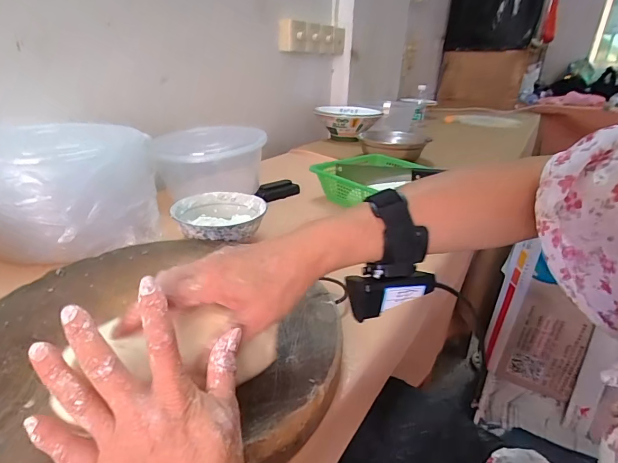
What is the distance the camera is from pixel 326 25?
1394 millimetres

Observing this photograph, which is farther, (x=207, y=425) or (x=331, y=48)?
(x=331, y=48)

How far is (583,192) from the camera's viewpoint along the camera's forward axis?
262 mm

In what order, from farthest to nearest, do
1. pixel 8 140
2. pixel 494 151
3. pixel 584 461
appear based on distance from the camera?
pixel 494 151 → pixel 584 461 → pixel 8 140

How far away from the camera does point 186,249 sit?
54.4cm

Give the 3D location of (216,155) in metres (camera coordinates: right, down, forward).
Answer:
(-0.171, -0.141, 0.730)

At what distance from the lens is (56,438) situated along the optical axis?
0.782 feet

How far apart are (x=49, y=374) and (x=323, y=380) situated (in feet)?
0.660

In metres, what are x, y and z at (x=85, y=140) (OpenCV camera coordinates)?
(-0.320, -0.131, 0.566)

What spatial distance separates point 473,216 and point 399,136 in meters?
0.904

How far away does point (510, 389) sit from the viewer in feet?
3.199

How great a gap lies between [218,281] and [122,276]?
0.817ft

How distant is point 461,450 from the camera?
1.426 feet

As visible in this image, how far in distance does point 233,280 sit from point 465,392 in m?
1.283

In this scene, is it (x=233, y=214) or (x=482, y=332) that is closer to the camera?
(x=233, y=214)

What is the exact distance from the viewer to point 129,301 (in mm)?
431

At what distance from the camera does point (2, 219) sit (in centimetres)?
53.4

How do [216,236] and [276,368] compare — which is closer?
[276,368]

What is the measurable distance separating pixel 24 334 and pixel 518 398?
1.033 meters

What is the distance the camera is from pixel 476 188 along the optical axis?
305mm

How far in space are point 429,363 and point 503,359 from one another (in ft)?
0.553

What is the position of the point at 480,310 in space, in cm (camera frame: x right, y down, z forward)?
(40.2, 18.6, 92.8)

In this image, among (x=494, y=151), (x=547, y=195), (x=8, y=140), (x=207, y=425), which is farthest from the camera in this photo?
(x=494, y=151)
